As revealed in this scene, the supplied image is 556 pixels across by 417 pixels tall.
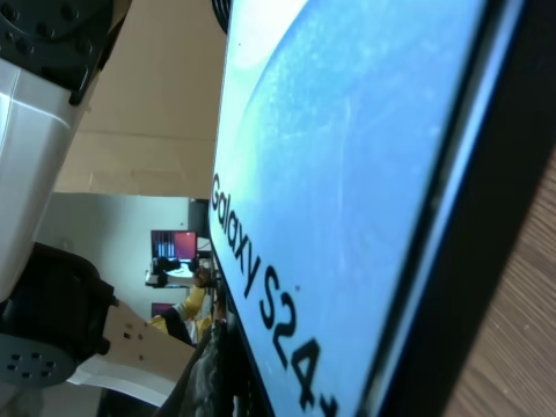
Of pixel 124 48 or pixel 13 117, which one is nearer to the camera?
pixel 13 117

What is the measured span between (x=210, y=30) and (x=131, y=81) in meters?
0.202

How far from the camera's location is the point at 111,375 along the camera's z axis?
0.300m

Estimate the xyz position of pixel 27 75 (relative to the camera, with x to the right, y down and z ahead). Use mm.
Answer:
(-116, -61, 164)

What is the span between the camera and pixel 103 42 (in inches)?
6.30

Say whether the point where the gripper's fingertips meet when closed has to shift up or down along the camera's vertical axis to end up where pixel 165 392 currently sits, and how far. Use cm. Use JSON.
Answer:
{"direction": "down", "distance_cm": 13.3}

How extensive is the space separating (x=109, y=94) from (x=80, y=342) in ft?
2.164

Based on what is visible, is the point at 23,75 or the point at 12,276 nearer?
the point at 23,75

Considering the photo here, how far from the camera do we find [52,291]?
28.0cm

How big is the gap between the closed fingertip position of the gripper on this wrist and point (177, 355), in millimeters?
298

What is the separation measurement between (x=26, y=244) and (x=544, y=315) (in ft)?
1.058

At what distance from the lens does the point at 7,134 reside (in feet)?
0.592

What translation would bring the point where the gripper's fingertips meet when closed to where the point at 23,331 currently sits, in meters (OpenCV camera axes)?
(-0.172, 0.052, 0.156)

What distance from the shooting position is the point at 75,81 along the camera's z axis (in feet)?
0.562

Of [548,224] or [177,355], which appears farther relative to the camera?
[177,355]

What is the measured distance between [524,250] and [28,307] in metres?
0.342

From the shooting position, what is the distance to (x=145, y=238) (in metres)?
3.654

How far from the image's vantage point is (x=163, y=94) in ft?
2.670

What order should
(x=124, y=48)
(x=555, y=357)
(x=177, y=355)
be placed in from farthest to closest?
(x=124, y=48), (x=177, y=355), (x=555, y=357)

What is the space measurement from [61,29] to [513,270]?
29.1cm

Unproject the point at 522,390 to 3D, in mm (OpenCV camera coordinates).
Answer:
(155, 116, 248)

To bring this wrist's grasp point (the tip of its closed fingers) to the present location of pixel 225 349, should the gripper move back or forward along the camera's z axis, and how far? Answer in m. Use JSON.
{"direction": "back", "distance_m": 0.019}

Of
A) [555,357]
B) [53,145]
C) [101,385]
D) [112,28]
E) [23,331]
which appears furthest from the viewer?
[101,385]

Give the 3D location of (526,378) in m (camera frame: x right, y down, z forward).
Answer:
(0.155, 0.106, 0.246)

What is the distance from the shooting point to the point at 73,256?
317 millimetres

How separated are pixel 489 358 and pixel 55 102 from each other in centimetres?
31.7

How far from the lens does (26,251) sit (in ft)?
0.766
